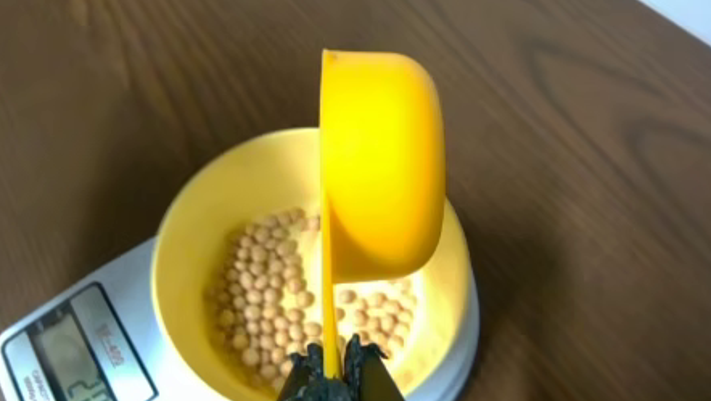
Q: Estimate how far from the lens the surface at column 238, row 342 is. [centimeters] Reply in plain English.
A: From the lens, the surface at column 238, row 342 is about 21.3 cm away.
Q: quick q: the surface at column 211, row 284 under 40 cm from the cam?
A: Yes.
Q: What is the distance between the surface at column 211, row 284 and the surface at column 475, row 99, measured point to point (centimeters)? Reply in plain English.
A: The direct distance between the surface at column 211, row 284 and the surface at column 475, row 99 works out to 21.5 cm.
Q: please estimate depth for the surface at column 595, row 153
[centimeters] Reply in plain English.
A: The distance between the lens and the surface at column 595, row 153 is 33.0 cm.
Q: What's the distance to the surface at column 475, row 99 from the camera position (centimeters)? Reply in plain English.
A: From the lens, the surface at column 475, row 99 is about 34.8 cm away.
